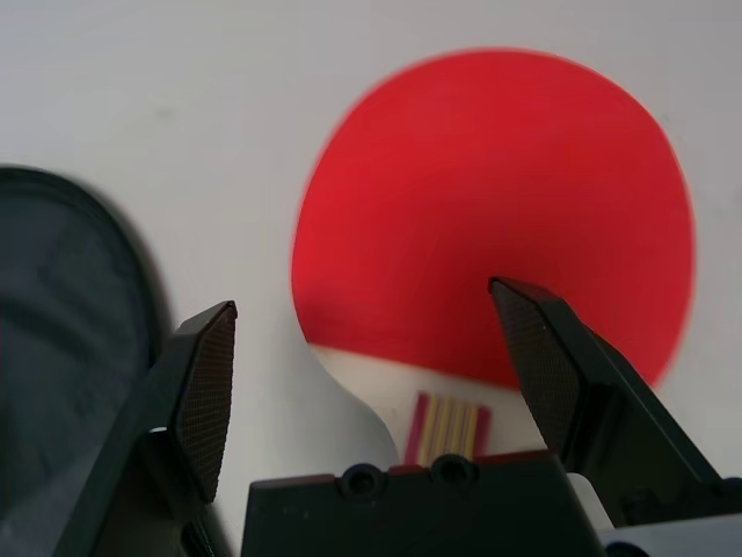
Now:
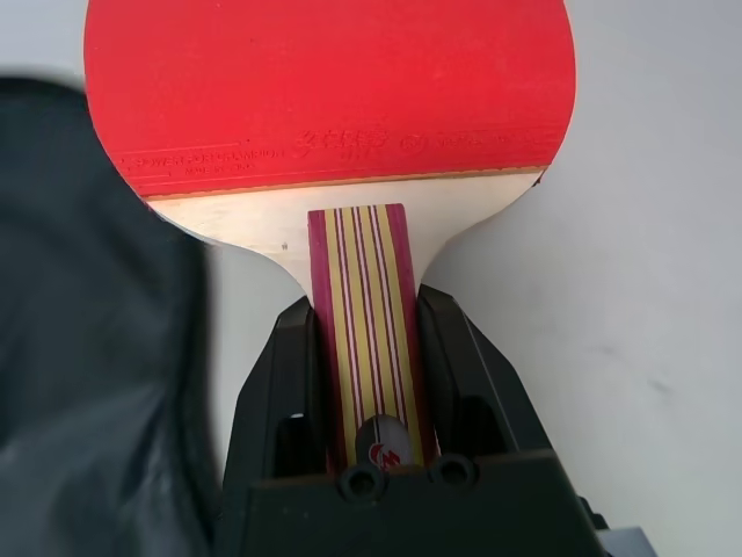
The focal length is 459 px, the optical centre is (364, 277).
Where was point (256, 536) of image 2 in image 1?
on the gripper
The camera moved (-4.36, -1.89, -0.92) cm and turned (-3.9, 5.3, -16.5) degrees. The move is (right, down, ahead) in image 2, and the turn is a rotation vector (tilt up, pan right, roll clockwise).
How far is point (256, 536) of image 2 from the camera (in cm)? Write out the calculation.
In image 1: it moves with the camera, so can't triangulate
Depth by eye ≈ 6.0 cm
